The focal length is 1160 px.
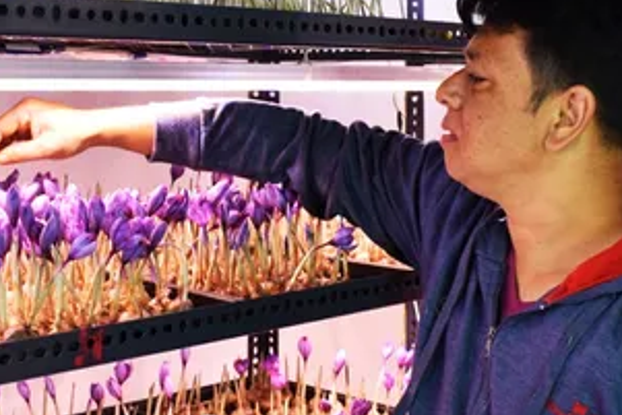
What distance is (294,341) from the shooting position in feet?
11.8

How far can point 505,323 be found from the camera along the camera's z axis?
142 centimetres

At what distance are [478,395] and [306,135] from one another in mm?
535

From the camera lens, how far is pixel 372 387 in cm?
384

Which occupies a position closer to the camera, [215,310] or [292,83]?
[215,310]

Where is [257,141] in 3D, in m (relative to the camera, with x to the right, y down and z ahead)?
(-0.08, -0.10, 1.79)

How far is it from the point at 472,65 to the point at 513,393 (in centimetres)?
41

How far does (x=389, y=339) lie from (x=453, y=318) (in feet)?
8.21

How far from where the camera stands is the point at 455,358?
151cm

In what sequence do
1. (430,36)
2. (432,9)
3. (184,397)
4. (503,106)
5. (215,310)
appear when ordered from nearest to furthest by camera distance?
1. (503,106)
2. (215,310)
3. (430,36)
4. (184,397)
5. (432,9)

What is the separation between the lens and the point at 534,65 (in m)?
1.39

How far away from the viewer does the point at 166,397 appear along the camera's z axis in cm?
246

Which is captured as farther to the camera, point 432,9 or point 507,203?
point 432,9

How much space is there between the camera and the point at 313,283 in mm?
1934

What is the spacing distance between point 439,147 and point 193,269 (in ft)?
1.47

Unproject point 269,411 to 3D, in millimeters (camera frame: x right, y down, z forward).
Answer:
(-87, 429, 2442)

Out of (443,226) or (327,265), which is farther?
(327,265)

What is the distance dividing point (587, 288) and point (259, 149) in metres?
0.63

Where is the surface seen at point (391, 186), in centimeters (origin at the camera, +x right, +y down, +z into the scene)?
(12, -3, 177)

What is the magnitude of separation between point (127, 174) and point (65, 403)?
593mm

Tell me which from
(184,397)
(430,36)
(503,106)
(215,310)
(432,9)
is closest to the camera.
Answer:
(503,106)

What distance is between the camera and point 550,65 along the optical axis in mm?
1383

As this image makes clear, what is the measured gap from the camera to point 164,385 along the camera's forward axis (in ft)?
7.18
